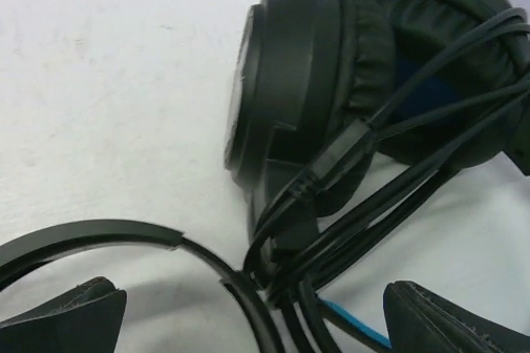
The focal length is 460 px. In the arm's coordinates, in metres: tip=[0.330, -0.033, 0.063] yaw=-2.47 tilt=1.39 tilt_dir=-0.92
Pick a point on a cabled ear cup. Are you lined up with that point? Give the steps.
Cabled ear cup: at (365, 62)
Where the gripper would land, going straight down: (247, 308)
Offset right in the picture ≈ 0.036 m
Offset up in the picture ≈ 0.072 m
Picture right, in the arm's axes = (cos(yaw), sin(yaw)) = (cos(-2.47), sin(-2.47)) = (-0.783, -0.622)
Picture up, in the arm's axes = (-sin(yaw), cos(yaw)) = (0.622, -0.783)
Move = offset right * picture right + offset up * picture up = 0.036 * (-0.783, -0.622) + 0.072 * (0.622, -0.783) = (0.017, -0.079) m
Goal = tip + move = (0.330, -0.033) + (0.017, -0.079) = (0.347, -0.112) m
Length of the move = sqrt(0.017^2 + (-0.079)^2) = 0.081 m
Lined up (within 0.02 m)? 0.081 >= 0.02, so no
